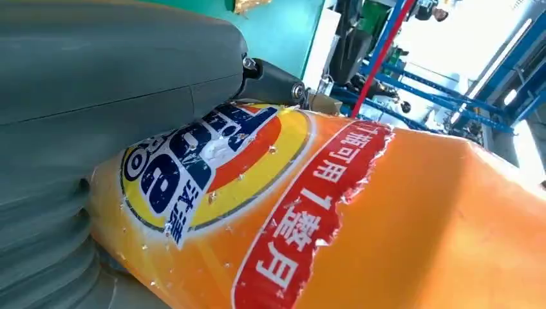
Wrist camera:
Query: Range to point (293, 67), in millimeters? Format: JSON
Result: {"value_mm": 793}
